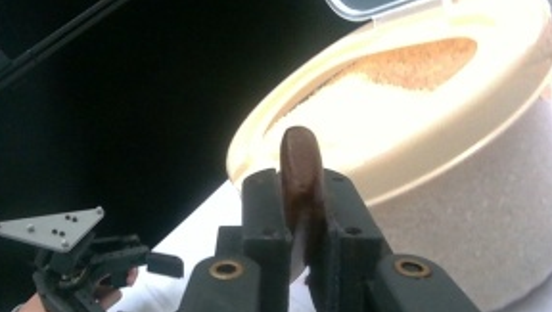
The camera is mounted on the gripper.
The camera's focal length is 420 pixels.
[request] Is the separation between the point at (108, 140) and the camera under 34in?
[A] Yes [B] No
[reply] [B] No
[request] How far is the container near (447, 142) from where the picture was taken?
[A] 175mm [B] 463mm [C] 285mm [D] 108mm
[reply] [A] 175mm
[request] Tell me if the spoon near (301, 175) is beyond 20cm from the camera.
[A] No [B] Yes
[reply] [A] No
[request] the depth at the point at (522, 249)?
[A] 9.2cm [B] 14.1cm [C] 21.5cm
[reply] [C] 21.5cm
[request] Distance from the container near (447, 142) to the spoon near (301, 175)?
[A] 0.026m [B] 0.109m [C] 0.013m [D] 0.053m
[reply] [B] 0.109m
